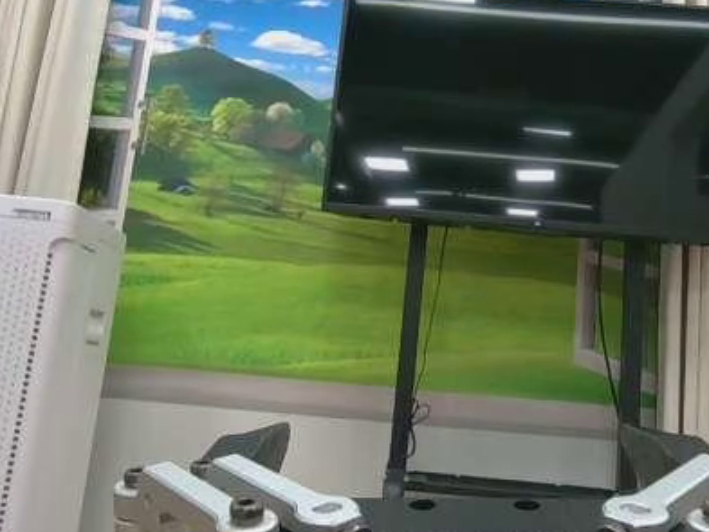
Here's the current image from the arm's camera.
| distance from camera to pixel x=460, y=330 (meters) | 1.7 |
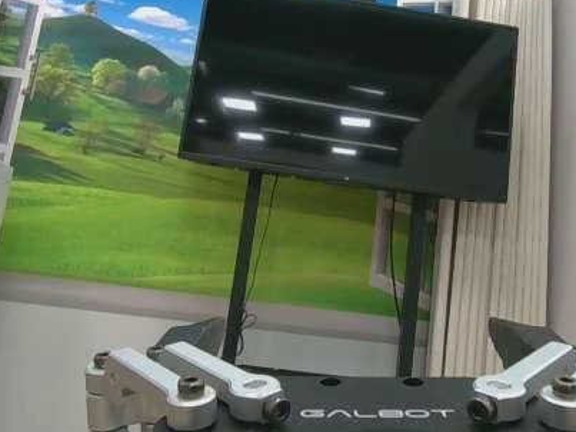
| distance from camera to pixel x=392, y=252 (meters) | 1.8 |
